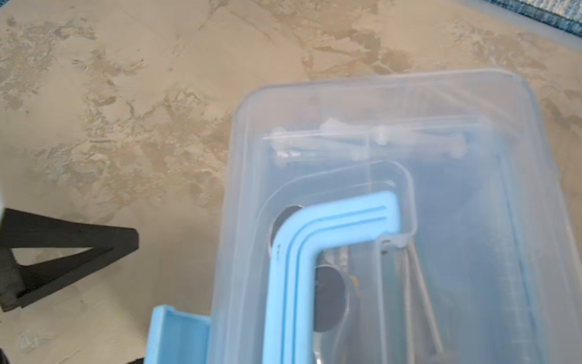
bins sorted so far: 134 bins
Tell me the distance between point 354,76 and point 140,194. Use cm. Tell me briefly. The vector from point 354,76 to point 140,194 has a length of 21.8 cm.
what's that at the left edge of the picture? it's a black triangular piece with an open middle, probably part of the gripper.
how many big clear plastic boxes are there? just one
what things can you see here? a clear plastic box with a light blue handle and some small items inside, a black triangular piece, and a mottled beige surface.
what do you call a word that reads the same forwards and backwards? it's called a palindrome.
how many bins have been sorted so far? 134 bins have been sorted so far.
